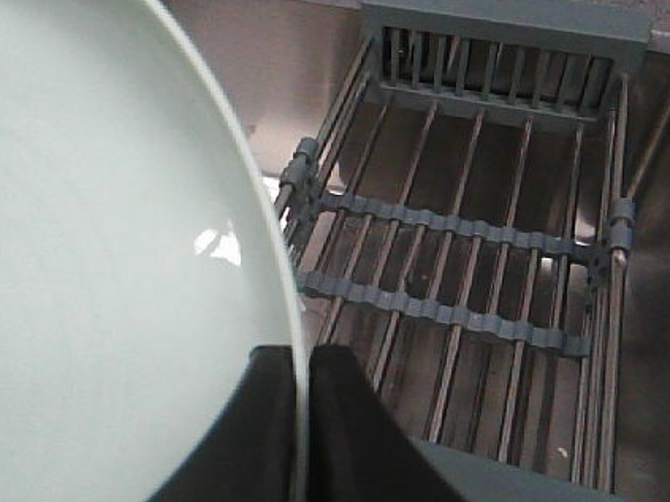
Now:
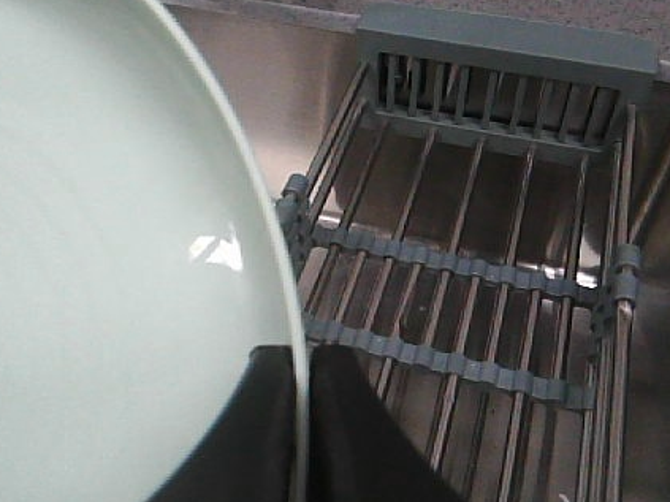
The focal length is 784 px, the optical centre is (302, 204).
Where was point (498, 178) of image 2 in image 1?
[497, 147]
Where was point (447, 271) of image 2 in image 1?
[450, 232]
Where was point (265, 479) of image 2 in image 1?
on the gripper
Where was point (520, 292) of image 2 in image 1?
[520, 250]
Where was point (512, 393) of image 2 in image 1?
[513, 342]
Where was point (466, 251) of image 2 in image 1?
[468, 213]
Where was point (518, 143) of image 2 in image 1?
[517, 114]
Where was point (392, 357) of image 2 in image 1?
[398, 310]
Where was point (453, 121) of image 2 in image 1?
[454, 93]
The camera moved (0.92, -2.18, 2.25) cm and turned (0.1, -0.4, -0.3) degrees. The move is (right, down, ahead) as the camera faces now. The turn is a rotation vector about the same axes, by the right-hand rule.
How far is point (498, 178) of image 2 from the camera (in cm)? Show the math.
Match in image 1: (497, 147)
Lens distortion: small
Corrected for the turn = (497, 147) rotated by (-0.1, 0.4, 0.3) degrees = (503, 149)
Shift in y = 149 - 178 = -29 px
Pixels from centre = 149 - 204 = -55 px
Depth = (focal length · move down - pixels from centre · move ahead) / shift = (784 · (-2.18) - (-55) · 2.25) / (-29) = (-1709.12 - (-123.75)) / (-29) = -1585.37 / (-29) = 54.7 cm
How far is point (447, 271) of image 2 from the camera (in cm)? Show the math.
Match in image 1: (450, 232)
Lens distortion: small
Corrected for the turn = (450, 232) rotated by (-0.1, 0.4, 0.3) degrees = (456, 234)
Shift in y = 234 - 271 = -37 px
Pixels from centre = 234 - 204 = 30 px
Depth = (focal length · move down - pixels from centre · move ahead) / shift = (784 · (-2.18) - 30 · 2.25) / (-37) = (-1709.12 - 67.5) / (-37) = -1776.62 / (-37) = 48.0 cm
